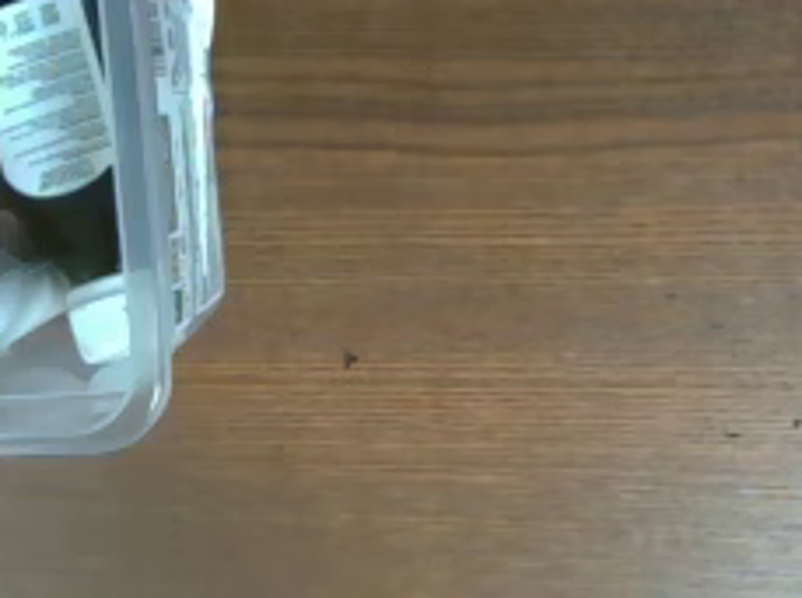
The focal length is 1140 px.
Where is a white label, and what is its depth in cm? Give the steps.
Pixel: (40, 82)
Edge pixels: (19, 4), (72, 189)
Size in the image = sqrt((72 - 19)^2 + (189 - 4)^2) = 192 px
True size: about 5.4 cm
Depth = focal length * true size / size in the image = 1140 * 5.4 / 192 = 32.1 cm
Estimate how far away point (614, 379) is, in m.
0.35
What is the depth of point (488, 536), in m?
0.37
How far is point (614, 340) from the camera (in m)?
0.35
